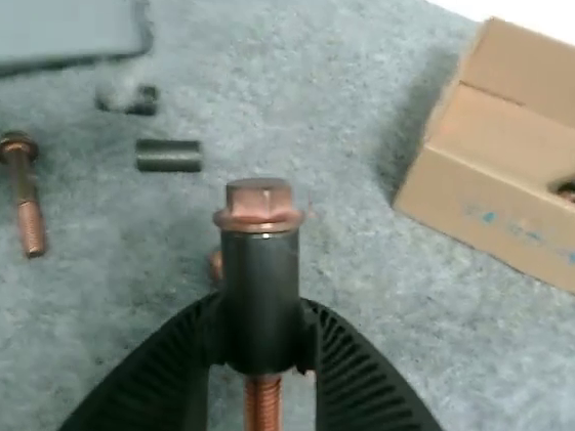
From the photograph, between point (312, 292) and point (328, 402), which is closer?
point (328, 402)

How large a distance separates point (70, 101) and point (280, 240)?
0.765 feet

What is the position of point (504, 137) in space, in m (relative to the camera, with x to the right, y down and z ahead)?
(0.148, -0.053, 0.316)

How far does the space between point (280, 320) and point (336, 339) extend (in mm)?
14

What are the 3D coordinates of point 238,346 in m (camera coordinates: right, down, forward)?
(-0.012, 0.032, 0.111)

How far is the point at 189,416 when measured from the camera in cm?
8.4

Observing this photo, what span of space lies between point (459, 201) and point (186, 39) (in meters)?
0.23

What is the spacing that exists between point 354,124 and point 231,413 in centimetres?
19.7

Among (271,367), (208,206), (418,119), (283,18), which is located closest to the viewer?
(271,367)

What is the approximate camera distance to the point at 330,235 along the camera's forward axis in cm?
24.5

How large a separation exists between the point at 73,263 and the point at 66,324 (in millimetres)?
30

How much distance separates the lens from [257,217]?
0.348ft

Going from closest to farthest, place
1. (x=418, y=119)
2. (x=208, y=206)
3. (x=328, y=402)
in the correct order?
(x=328, y=402)
(x=208, y=206)
(x=418, y=119)

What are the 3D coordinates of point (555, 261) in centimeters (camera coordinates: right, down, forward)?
(13.4, 2.3, 23.2)

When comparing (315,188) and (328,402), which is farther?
(315,188)

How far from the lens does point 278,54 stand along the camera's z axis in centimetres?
34.6

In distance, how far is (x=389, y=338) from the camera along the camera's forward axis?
212 millimetres

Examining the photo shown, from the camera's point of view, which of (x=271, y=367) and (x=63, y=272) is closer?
(x=271, y=367)

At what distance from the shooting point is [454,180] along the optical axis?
226 millimetres

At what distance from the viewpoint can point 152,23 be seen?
349 mm

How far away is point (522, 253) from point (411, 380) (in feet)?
0.30

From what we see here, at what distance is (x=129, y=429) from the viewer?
76 millimetres

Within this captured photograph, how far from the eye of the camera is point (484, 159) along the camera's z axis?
29.9 cm
